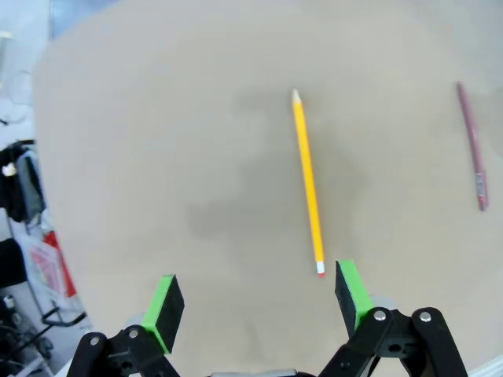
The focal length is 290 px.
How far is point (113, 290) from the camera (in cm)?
31.8
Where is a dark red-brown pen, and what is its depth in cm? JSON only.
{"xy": [471, 146], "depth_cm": 23.4}
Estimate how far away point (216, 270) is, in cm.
29.3
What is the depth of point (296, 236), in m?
0.276
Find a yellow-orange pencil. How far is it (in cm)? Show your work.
Position in the image: (306, 181)
Edge pixels: (295, 88), (322, 276)
Apparent span = sqrt((322 - 295)^2 + (276 - 88)^2) = 190 px
Real span: about 18.5 cm
Distance = focal length * real span / apparent span = 290 * 18.5 / 190 = 28.2 cm
